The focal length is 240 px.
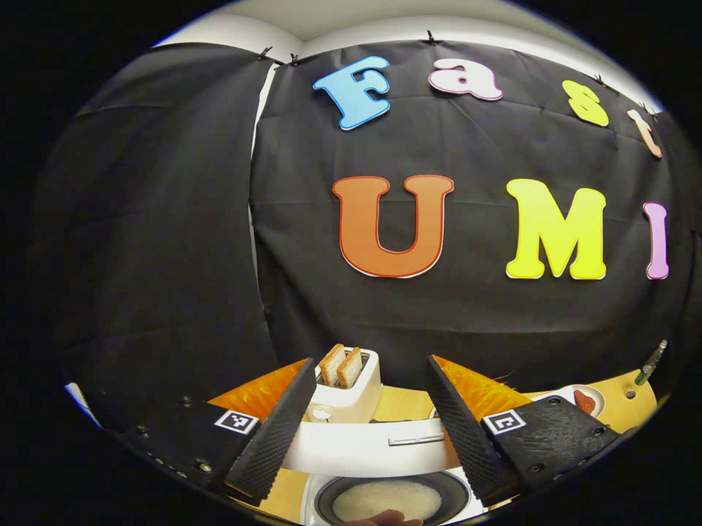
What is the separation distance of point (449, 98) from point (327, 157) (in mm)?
380

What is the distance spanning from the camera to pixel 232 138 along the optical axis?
1.696ft

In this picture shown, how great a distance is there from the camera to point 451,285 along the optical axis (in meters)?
0.51

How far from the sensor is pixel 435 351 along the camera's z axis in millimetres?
543

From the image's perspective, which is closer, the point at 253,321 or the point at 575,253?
the point at 575,253

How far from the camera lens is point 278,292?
0.67m

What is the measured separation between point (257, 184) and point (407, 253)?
0.47m

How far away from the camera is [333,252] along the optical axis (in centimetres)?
58.7

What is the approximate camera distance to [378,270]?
1.823 ft

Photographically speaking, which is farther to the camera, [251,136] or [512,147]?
[251,136]

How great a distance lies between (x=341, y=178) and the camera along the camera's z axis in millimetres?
561

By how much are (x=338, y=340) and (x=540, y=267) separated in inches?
22.67

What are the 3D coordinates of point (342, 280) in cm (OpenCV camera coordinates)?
(-2.2, 5.1, 58.8)

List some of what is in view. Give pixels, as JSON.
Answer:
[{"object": "inner pot", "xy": [387, 498]}]

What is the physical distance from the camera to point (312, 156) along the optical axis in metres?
0.57

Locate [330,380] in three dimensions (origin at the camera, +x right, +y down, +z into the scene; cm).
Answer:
(-4.4, 24.9, 38.4)

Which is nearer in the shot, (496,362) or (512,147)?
(512,147)

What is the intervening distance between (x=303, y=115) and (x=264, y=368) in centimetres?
89.9
